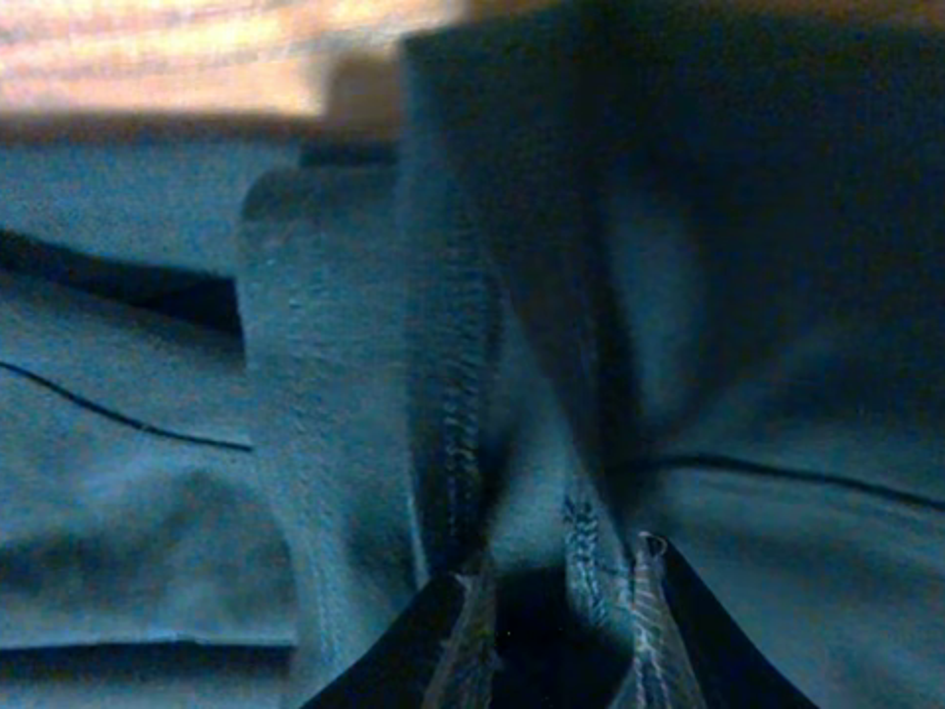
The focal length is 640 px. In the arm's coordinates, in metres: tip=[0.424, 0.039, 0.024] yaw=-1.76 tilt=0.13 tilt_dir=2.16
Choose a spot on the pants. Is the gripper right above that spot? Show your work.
Pants: pixel (888, 296)
Where the gripper would land: (572, 537)
Offset right in the picture ≈ 0.045 m
Offset up in the picture ≈ 0.038 m
Picture right, in the arm's axes = (cos(yaw), sin(yaw)) = (cos(-1.76), sin(-1.76)) = (-0.188, -0.982)
Picture up, in the arm's axes = (-sin(yaw), cos(yaw)) = (0.982, -0.188)
Move = offset right × picture right + offset up × picture up = 0.045 × (-0.188, -0.982) + 0.038 × (0.982, -0.188) = (0.029, -0.051) m
Goal = tip + move = (0.424, 0.039) + (0.029, -0.051) = (0.453, -0.012) m
Distance to move = √(0.029² + (-0.051)²) = 0.059 m
Lined up (within 0.02 m)? 0.059 ≥ 0.02, so no
